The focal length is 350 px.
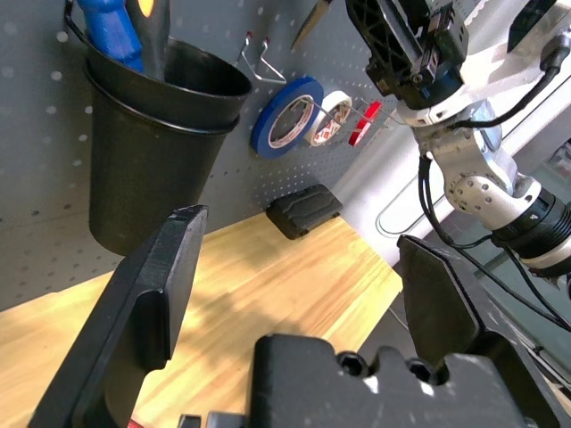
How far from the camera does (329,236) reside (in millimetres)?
741

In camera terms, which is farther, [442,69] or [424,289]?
[442,69]

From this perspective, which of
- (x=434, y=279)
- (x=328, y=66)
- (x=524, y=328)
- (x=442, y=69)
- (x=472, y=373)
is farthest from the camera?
(x=524, y=328)

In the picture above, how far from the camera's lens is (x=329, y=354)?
2.45 inches

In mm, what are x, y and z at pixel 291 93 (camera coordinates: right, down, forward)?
(12, -143, 402)

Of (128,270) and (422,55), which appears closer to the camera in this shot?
(128,270)

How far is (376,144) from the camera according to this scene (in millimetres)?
1017

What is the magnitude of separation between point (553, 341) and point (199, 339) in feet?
7.34

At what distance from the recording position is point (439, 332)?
94 mm

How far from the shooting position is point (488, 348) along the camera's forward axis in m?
0.08

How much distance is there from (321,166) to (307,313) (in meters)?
0.32

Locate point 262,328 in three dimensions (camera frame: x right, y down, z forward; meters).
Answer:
(-0.026, 0.154, 0.487)

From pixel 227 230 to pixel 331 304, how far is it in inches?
8.48

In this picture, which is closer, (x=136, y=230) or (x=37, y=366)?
(x=136, y=230)

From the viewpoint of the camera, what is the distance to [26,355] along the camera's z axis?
0.34 metres

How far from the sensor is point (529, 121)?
68.6 centimetres

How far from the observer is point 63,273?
36.3 cm

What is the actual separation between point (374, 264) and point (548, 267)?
38.9 centimetres

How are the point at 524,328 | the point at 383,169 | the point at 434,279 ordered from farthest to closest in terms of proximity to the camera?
the point at 524,328 → the point at 383,169 → the point at 434,279

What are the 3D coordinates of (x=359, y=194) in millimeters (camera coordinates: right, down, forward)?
(247, -72, 1113)

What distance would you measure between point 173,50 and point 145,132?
76mm

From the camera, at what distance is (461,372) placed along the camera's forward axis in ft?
0.21

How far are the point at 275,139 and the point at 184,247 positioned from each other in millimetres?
387
